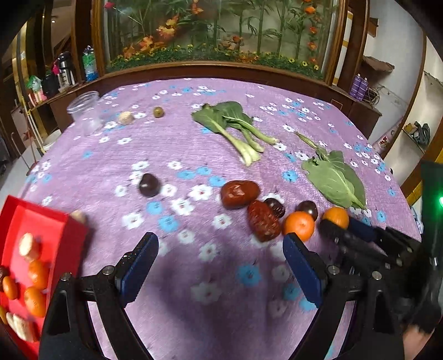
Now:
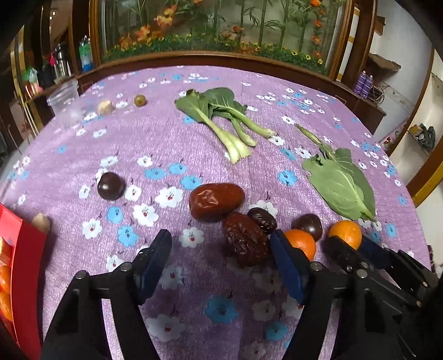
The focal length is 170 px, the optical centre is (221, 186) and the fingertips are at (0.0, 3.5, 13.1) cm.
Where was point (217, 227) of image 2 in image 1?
[241, 213]
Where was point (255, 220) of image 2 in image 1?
[270, 207]
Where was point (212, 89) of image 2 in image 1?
[223, 103]
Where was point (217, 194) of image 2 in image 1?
[242, 188]
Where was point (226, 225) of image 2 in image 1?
[248, 211]
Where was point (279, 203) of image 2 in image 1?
[285, 195]
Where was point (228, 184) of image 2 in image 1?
[248, 181]
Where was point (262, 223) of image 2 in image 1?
[276, 209]
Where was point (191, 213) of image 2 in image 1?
[222, 203]
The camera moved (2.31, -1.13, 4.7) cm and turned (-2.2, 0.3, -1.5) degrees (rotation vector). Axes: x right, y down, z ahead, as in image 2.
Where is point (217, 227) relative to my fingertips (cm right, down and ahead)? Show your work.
Match in image 1: (241, 213)
Lens distortion: small
Without the rotation = (241, 213) rotated by (2.2, -0.3, 1.5) degrees = (239, 207)
Parallax in x = 239 − 217 = 22 px
Pixels from centre = 239 − 221 = 18 px
Depth = (focal length × move right − pixels from centre × move ahead) / parallax = (170 × 2.31 − 18 × 4.7) / 22 = (392.7 − 84.6) / 22 = 308.1 / 22 = 14.0 cm
Right of the camera = (x − centre x) × depth / focal length = (217 − 221) × 14.0 / 170 = -0.3 cm
Down from the camera = (y − centre y) × depth / focal length = (227 − 186) × 14.0 / 170 = 3.4 cm
Offset = (right, down, depth) − fingertips = (-0.3, 3.4, 14.0) − (0.0, 3.5, 13.1) = (-0.3, -0.1, 0.9) cm
Is that point where the fingertips would close? maybe
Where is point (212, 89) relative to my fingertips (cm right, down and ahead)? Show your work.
Match in image 1: (223, 103)
Lens distortion: too large to triangulate
Estimated depth ≈ 27.3 cm
Right of the camera ≈ -1.5 cm
Down from the camera ≈ -17.6 cm
Offset = (right, down, depth) − fingertips = (-1.5, -17.6, 27.3) − (0.0, 3.5, 13.1) = (-1.5, -21.1, 14.2) cm
Is that point where the fingertips would close? no
